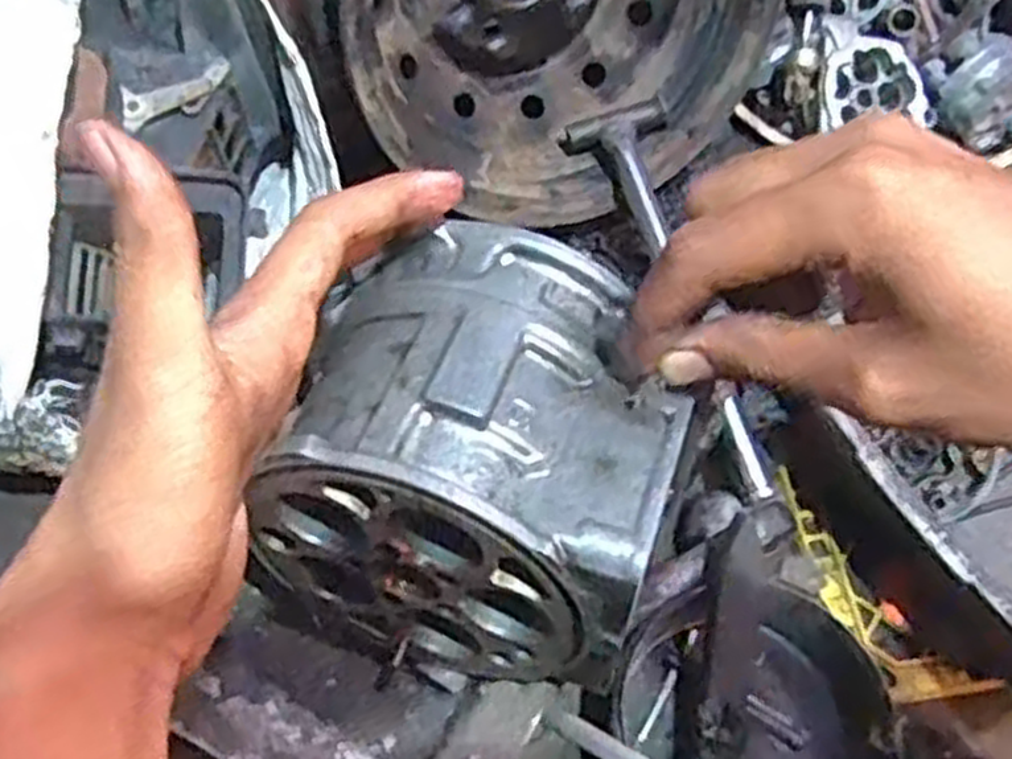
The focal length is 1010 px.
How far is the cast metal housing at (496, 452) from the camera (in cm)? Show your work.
Edge pixels: (555, 239), (397, 653)
True size ≈ 14.4 cm
Apparent size = √((555 - 397)² + (653 - 239)²) = 443 px
Distance = focal length × true size / apparent size = 1010 × 14.4 / 443 = 32.8 cm
